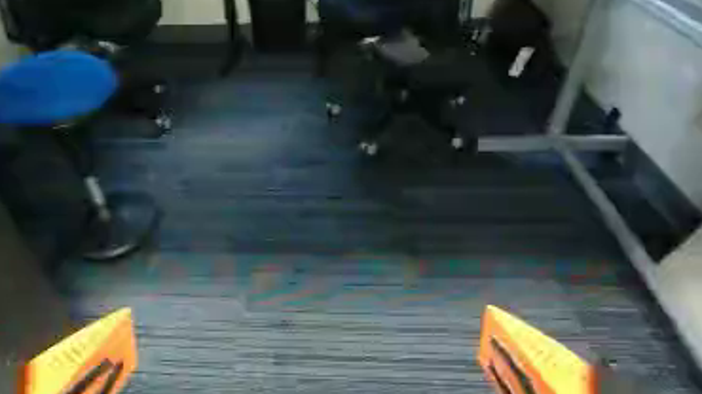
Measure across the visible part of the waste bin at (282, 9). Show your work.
True size ≈ 30.5 cm
Endpoints: (251, 9), (304, 9)
Size in pixels = 304 - 251 = 53 px
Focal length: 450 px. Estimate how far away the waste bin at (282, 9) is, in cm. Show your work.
Distance = focal length * true size / size in pixels = 450 * 30.5 / 53 = 259.0 cm
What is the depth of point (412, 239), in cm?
145.6
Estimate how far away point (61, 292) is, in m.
1.33
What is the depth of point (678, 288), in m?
1.17
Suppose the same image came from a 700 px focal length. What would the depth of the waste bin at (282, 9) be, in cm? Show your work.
Distance = focal length * true size / size in pixels = 700 * 30.5 / 53 = 402.8 cm
